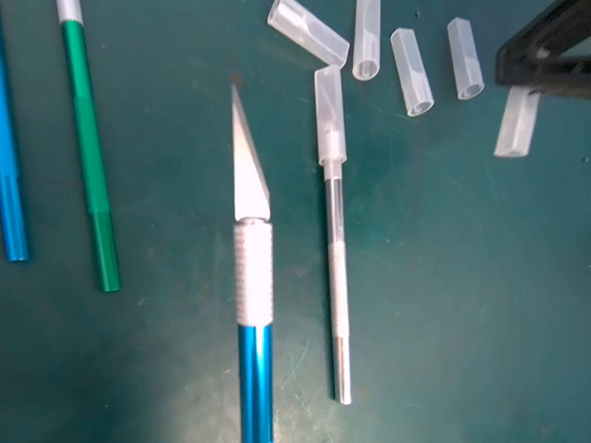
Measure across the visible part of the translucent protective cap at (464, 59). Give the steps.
Real span ~ 4.2 cm
Endpoints: (458, 18), (471, 97)
Apparent span = sqrt((471 - 458)**2 + (97 - 18)**2) = 80 px
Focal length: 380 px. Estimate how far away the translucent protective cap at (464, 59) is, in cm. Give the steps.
Depth = focal length * real span / apparent span = 380 * 4.2 / 80 = 19.9 cm
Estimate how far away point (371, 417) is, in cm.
17.4
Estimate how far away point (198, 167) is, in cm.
15.3
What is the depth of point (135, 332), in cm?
14.0
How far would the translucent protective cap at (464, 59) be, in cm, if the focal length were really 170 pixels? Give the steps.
Depth = focal length * real span / apparent span = 170 * 4.2 / 80 = 8.9 cm
